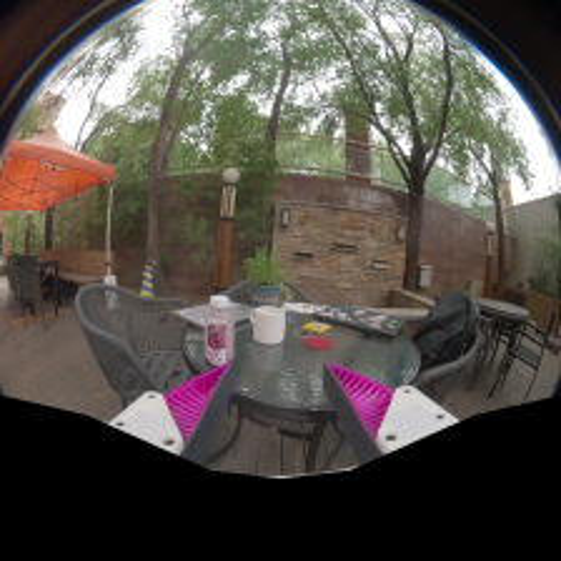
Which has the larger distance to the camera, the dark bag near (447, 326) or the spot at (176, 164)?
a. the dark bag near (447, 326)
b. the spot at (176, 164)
b.
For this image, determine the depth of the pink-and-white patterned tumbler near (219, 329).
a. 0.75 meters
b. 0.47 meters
b.
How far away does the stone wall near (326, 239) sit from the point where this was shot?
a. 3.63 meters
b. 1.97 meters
a.
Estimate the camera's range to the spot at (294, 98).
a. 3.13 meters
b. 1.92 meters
a.
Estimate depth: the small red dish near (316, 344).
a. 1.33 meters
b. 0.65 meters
b.
